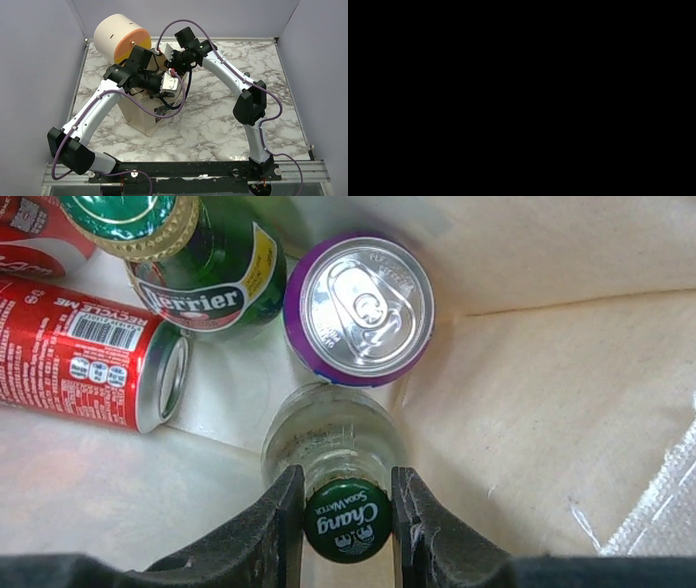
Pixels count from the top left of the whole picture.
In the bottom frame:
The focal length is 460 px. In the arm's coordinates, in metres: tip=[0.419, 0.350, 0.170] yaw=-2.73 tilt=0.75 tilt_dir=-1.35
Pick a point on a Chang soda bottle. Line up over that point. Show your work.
Chang soda bottle: pixel (336, 433)
Going straight down, the gripper lands at: (350, 473)
Offset right in the image: about -0.002 m
Offset up in the image: about 0.008 m
Image right, in the arm's axes = (cos(yaw), sin(yaw)) = (cos(-2.73), sin(-2.73)) = (-0.916, -0.400)
Image up, in the arm's axes = (-sin(yaw), cos(yaw)) = (0.400, -0.916)
Move = offset right * image right + offset up * image up = -0.002 * (-0.916, -0.400) + 0.008 * (0.400, -0.916) = (0.005, -0.007) m
Goal = tip + move = (0.419, 0.350) + (0.005, -0.007) = (0.424, 0.343) m
Distance to move = sqrt(0.005^2 + (-0.007)^2) = 0.009 m
Lined up already (within 0.02 m)? 0.009 < 0.02, so yes
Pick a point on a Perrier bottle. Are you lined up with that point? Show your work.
Perrier bottle: pixel (198, 248)
Going straight down, the gripper lands at: (350, 473)
Offset right in the image: about -0.044 m
Offset up in the image: about 0.069 m
Image right, in the arm's axes = (cos(yaw), sin(yaw)) = (cos(-2.73), sin(-2.73)) = (-0.916, -0.400)
Image up, in the arm's axes = (-sin(yaw), cos(yaw)) = (0.400, -0.916)
Move = offset right * image right + offset up * image up = -0.044 * (-0.916, -0.400) + 0.069 * (0.400, -0.916) = (0.068, -0.046) m
Goal = tip + move = (0.419, 0.350) + (0.068, -0.046) = (0.487, 0.304) m
Distance to move = sqrt(0.068^2 + (-0.046)^2) = 0.082 m
Lined up (within 0.02 m)? 0.082 >= 0.02, so no
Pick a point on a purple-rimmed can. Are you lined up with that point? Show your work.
Purple-rimmed can: pixel (360, 311)
Going straight down, the gripper lands at: (350, 473)
Offset right in the image: about 0.009 m
Offset up in the image: about 0.055 m
Image right, in the arm's axes = (cos(yaw), sin(yaw)) = (cos(-2.73), sin(-2.73)) = (-0.916, -0.400)
Image up, in the arm's axes = (-sin(yaw), cos(yaw)) = (0.400, -0.916)
Move = offset right * image right + offset up * image up = 0.009 * (-0.916, -0.400) + 0.055 * (0.400, -0.916) = (0.014, -0.054) m
Goal = tip + move = (0.419, 0.350) + (0.014, -0.054) = (0.433, 0.296) m
Distance to move = sqrt(0.014^2 + (-0.054)^2) = 0.056 m
Lined up (within 0.02 m)? 0.056 >= 0.02, so no
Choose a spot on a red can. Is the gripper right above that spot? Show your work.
Red can: pixel (87, 351)
Going straight down, the gripper lands at: (350, 473)
Offset right in the image: about -0.111 m
Offset up in the image: about 0.041 m
Image right, in the arm's axes = (cos(yaw), sin(yaw)) = (cos(-2.73), sin(-2.73)) = (-0.916, -0.400)
Image up, in the arm's axes = (-sin(yaw), cos(yaw)) = (0.400, -0.916)
Move = offset right * image right + offset up * image up = -0.111 * (-0.916, -0.400) + 0.041 * (0.400, -0.916) = (0.118, 0.007) m
Goal = tip + move = (0.419, 0.350) + (0.118, 0.007) = (0.537, 0.357) m
Distance to move = sqrt(0.118^2 + 0.007^2) = 0.118 m
Lined up (within 0.02 m)? 0.118 >= 0.02, so no
